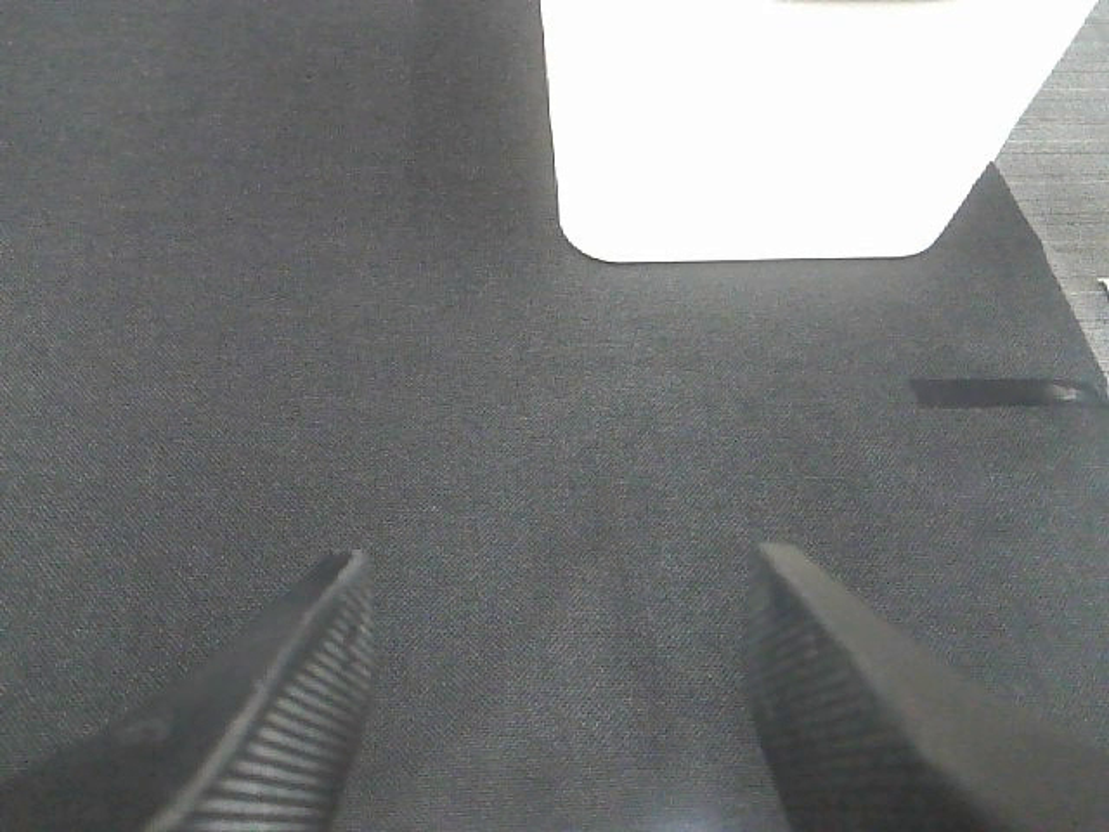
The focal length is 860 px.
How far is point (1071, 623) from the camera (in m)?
0.362
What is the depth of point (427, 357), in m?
0.436
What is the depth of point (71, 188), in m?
0.495
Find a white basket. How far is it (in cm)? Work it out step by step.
Pixel: (797, 122)
Endpoints: (551, 130), (1011, 130)
Apparent size = 1011 - 551 = 460 px
Actual size ≈ 20.6 cm
Distance = focal length * actual size / apparent size = 860 * 20.6 / 460 = 38.5 cm
